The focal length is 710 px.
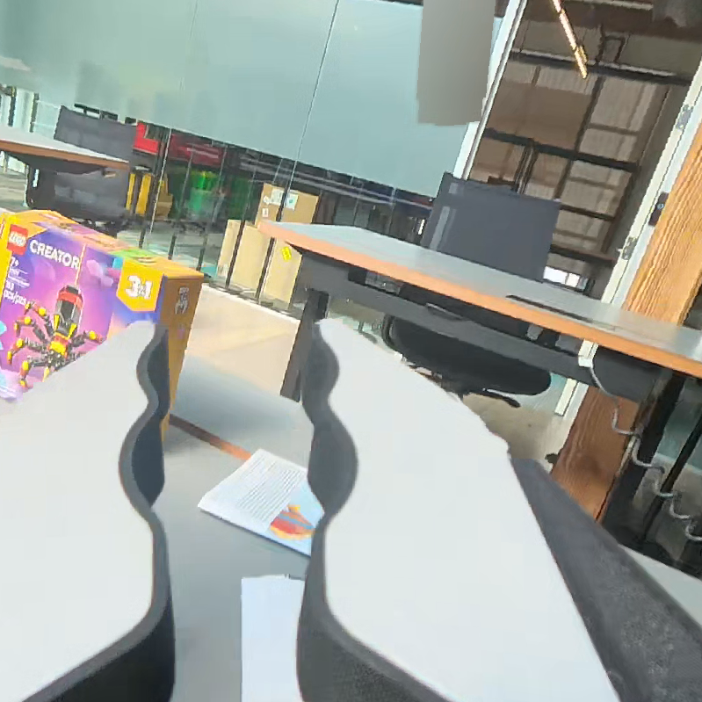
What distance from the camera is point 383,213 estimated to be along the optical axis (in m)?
4.269

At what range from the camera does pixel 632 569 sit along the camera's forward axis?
84mm

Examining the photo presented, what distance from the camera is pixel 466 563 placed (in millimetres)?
80

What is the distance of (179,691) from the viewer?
0.994 ft

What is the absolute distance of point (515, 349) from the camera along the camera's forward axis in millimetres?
1832

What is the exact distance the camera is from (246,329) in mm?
3943

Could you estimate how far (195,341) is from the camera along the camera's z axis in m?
3.412
